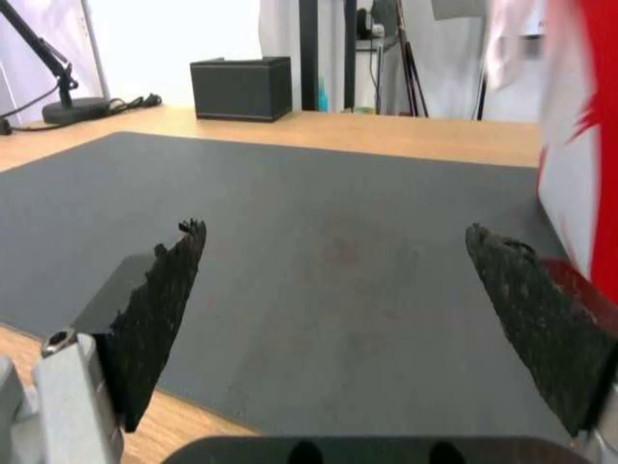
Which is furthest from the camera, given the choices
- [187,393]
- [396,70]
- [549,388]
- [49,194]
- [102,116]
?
[396,70]

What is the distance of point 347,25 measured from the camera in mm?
1316

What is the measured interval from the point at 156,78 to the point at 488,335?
3.176ft

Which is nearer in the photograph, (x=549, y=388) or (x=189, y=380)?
(x=549, y=388)

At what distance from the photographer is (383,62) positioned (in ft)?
6.20

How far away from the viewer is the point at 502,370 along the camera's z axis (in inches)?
7.78

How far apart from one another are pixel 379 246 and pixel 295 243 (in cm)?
8.3

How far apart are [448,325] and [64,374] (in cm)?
22.3

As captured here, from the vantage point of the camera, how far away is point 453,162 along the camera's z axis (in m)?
0.47

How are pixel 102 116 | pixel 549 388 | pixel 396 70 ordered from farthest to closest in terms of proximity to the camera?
pixel 396 70
pixel 102 116
pixel 549 388

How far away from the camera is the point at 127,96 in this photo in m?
0.96

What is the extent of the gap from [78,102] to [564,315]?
3.347 feet

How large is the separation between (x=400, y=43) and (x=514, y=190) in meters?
2.41

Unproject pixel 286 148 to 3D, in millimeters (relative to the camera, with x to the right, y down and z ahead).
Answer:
(-42, -109, 548)

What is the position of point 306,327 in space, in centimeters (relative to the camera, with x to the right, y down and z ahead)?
(-0.3, 5.3, 23.3)

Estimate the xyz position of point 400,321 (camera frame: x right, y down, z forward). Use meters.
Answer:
(0.066, 0.050, 0.232)

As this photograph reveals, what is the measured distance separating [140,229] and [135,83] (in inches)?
29.29

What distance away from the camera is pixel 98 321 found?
0.259 feet

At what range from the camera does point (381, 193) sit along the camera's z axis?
1.300 feet

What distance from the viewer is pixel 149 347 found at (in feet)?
0.30

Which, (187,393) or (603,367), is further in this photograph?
(187,393)

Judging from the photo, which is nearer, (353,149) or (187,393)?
(187,393)

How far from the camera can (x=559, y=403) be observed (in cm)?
8.5
